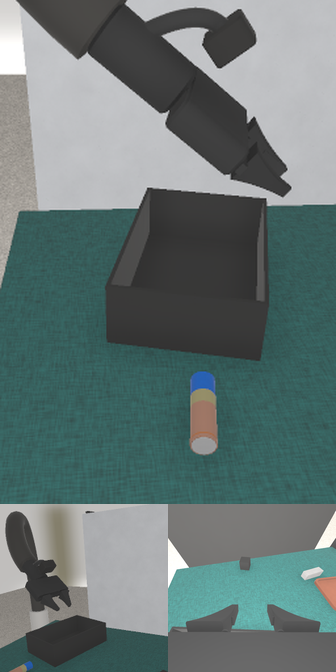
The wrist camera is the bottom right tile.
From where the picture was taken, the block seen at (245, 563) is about 36.9 cm away.
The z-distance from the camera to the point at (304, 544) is 59.3 cm.
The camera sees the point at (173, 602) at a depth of 30.1 cm.
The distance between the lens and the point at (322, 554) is 45.9 cm.
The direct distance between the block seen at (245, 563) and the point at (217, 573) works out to 12.6 cm.
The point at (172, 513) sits 35.1 cm from the camera.
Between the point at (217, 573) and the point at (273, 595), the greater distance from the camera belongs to the point at (217, 573).
